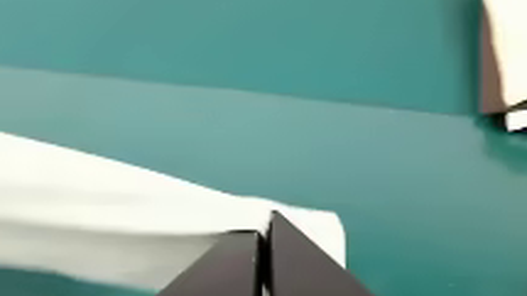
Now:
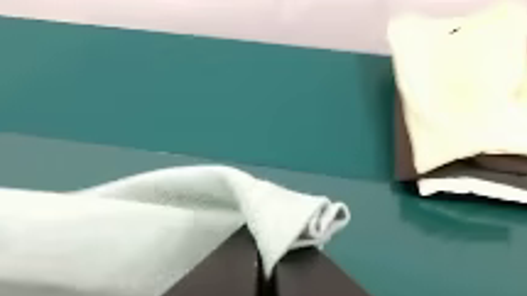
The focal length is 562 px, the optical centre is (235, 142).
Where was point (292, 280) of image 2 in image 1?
on the gripper
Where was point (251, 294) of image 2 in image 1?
on the gripper
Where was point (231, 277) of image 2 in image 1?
on the gripper
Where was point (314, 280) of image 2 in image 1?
on the gripper
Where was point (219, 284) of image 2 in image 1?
on the gripper
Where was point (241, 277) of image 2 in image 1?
on the gripper
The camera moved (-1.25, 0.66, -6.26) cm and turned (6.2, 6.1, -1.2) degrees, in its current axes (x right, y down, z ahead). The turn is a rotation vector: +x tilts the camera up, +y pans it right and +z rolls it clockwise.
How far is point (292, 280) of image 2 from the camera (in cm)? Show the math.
Match in image 1: it moves with the camera, so can't triangulate
Estimated depth ≈ 11.9 cm
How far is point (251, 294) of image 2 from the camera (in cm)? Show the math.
Match in image 1: it moves with the camera, so can't triangulate
Estimated depth ≈ 11.3 cm
